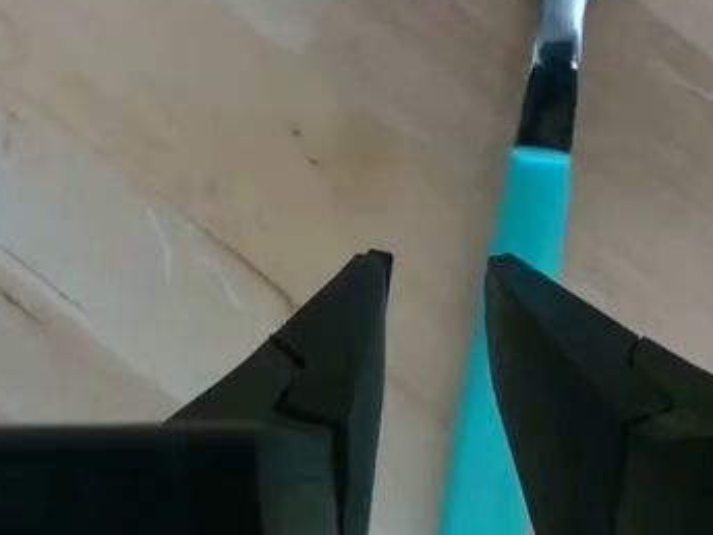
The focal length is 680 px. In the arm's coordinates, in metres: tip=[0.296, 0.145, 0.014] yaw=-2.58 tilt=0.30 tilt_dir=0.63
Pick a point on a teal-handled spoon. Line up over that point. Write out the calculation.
Teal-handled spoon: at (537, 160)
Where the gripper would land: (480, 220)
Gap right in the picture: about 0.010 m
Gap up in the picture: about 0.018 m
Picture right, in the arm's axes = (cos(yaw), sin(yaw)) = (cos(-2.58), sin(-2.58)) = (-0.846, -0.533)
Picture up, in the arm's axes = (-sin(yaw), cos(yaw)) = (0.533, -0.846)
Move = gap right * picture right + gap up * picture up = 0.010 * (-0.846, -0.533) + 0.018 * (0.533, -0.846) = (0.001, -0.021) m
Target = tip + move = (0.296, 0.145) + (0.001, -0.021) = (0.297, 0.124) m
Length of the move = sqrt(0.001^2 + (-0.021)^2) = 0.021 m
Lined up before moving (within 0.02 m)? 0.021 >= 0.02, so no
